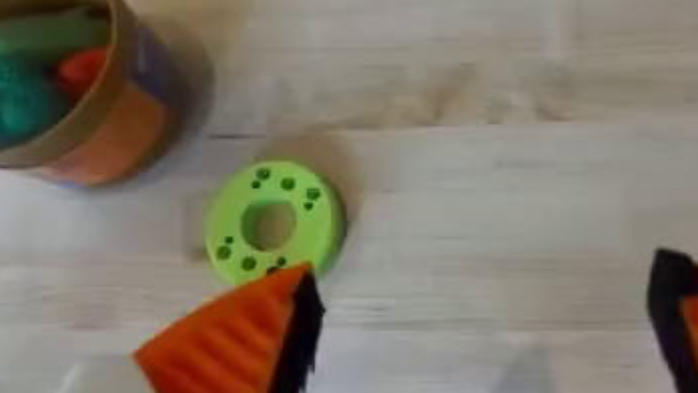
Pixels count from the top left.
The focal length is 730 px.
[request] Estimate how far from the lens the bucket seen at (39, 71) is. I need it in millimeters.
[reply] 491 mm.
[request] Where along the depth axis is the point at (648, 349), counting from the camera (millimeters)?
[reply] 410 mm.
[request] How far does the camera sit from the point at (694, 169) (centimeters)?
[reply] 43.6 cm.
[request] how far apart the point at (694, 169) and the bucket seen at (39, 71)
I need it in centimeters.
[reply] 40.9 cm.
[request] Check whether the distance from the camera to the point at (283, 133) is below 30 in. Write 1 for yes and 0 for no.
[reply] 1
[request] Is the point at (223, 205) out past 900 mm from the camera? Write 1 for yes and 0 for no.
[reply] 0
